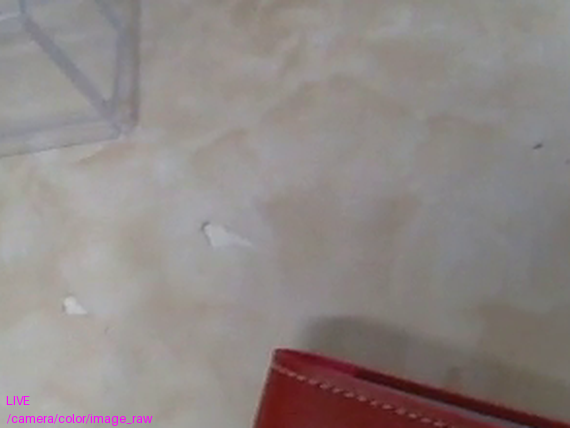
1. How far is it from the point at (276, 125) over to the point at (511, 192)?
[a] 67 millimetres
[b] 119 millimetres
a
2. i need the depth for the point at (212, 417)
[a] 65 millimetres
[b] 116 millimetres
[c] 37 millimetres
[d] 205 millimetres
d
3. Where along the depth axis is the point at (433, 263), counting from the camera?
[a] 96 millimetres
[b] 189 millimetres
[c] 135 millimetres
b
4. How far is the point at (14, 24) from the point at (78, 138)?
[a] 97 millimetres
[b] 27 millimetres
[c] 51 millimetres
c
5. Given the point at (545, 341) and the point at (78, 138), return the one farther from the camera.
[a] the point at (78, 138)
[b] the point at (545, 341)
a
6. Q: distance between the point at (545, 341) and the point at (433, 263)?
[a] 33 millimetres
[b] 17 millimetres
a
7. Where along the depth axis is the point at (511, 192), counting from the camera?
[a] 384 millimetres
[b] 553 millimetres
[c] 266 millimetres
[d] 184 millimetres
d
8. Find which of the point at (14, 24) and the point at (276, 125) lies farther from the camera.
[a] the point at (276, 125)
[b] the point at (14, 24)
b
